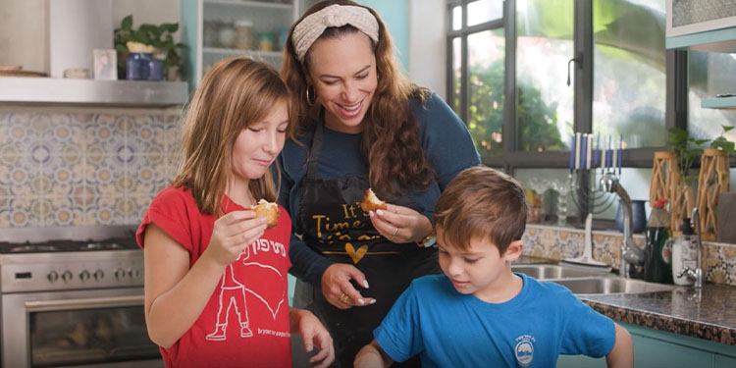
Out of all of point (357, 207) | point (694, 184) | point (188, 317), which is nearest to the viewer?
point (188, 317)

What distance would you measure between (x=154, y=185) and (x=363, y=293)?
2844mm

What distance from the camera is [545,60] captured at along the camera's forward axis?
388cm

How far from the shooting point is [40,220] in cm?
431

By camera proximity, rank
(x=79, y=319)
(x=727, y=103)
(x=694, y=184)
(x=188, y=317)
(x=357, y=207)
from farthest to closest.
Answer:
(x=79, y=319)
(x=694, y=184)
(x=727, y=103)
(x=357, y=207)
(x=188, y=317)

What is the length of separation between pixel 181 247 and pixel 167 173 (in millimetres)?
3133

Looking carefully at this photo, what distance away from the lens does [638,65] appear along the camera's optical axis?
10.9 feet

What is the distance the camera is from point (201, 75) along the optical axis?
163 inches

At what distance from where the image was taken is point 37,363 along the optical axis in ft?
12.0

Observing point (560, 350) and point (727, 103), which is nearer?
point (560, 350)

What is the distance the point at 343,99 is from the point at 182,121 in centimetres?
51

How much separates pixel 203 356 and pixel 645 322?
4.35ft

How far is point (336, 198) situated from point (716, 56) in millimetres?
1759

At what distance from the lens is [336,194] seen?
6.30 ft

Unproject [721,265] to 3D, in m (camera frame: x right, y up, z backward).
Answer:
(1.15, -0.27, -2.74)

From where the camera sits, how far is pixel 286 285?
5.51 ft

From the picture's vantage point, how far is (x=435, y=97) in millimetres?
1951

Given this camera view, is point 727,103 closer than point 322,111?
No

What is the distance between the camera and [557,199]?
3809mm

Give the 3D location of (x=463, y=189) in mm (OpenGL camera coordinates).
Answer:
(184, -11, -1615)

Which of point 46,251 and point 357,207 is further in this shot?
point 46,251

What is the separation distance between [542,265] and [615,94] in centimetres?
78

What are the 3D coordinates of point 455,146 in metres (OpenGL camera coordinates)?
(0.20, 0.08, -1.90)
